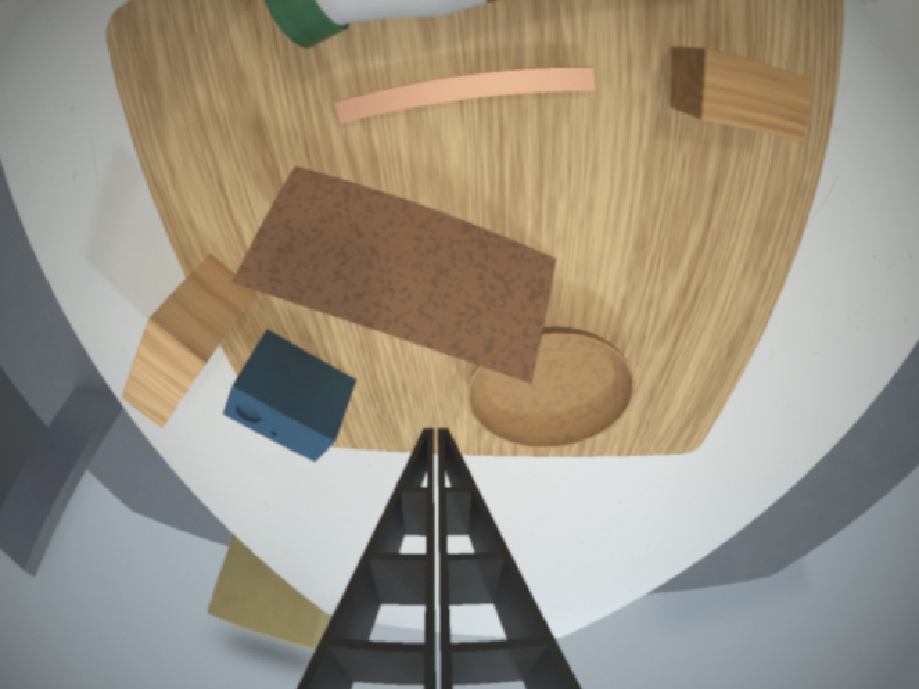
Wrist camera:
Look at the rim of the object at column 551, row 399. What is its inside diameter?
86 millimeters
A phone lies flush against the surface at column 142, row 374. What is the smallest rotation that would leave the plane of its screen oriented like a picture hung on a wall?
90 degrees
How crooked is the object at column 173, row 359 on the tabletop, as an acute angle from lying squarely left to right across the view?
40 degrees
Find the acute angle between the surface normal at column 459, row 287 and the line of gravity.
59 degrees
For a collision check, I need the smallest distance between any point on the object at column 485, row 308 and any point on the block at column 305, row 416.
69 millimeters
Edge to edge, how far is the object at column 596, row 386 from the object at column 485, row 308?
5 millimeters
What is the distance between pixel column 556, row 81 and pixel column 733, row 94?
60 millimeters
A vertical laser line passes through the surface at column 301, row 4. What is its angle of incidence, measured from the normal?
16 degrees
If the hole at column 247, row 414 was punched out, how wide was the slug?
16 millimeters
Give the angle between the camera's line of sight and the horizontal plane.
49 degrees
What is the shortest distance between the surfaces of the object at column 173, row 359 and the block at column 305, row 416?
17 millimeters
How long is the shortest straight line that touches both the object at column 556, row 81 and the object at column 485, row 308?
25 millimeters
